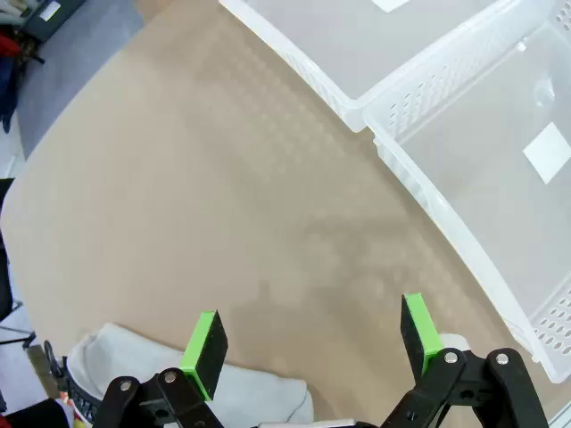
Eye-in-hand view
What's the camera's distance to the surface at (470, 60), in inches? about 7.9 inches
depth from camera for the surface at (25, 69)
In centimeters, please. about 175.0 centimeters
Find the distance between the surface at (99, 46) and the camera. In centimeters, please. about 155.3 centimeters
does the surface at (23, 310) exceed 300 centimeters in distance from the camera no
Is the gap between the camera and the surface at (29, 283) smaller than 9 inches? no
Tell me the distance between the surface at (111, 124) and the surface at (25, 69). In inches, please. about 102.5 inches
